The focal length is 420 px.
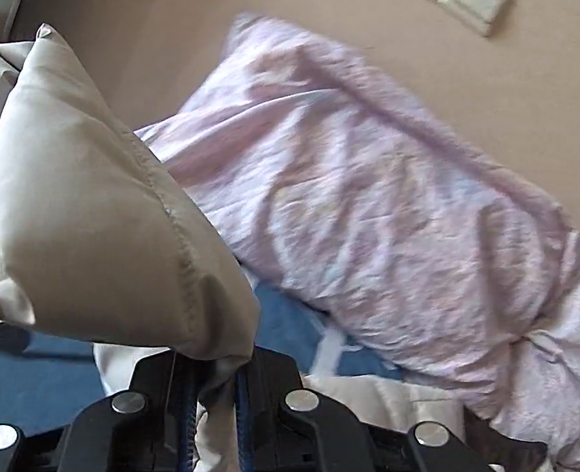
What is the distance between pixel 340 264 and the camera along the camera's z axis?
0.487 meters

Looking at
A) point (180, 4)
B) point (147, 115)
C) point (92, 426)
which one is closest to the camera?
point (92, 426)

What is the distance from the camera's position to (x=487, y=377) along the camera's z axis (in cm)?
49.5

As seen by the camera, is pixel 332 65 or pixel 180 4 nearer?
pixel 332 65

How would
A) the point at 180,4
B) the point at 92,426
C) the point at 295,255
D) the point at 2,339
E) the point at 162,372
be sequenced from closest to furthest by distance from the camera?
the point at 92,426, the point at 162,372, the point at 2,339, the point at 295,255, the point at 180,4

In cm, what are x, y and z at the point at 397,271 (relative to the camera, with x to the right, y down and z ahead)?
(12.9, 4.2, 48.6)

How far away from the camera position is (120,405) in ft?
0.234

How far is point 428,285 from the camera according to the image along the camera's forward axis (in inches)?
19.10

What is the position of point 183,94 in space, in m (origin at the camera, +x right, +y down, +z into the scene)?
(-0.186, -0.255, 0.705)

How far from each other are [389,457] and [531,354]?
1.997 feet

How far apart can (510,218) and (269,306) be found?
343 mm

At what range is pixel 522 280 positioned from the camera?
51.8cm

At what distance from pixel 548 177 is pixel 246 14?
1.818ft

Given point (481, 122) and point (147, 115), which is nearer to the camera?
point (481, 122)

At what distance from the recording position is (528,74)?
535 mm

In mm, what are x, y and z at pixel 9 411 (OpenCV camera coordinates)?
(-188, 127, 224)

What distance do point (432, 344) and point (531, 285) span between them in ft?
0.572

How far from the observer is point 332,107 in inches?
20.66

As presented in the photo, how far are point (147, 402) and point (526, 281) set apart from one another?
571 millimetres

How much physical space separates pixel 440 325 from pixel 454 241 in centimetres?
10.3

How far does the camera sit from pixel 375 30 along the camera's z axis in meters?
0.583

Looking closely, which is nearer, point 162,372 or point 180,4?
point 162,372

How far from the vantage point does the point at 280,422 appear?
0.255 feet
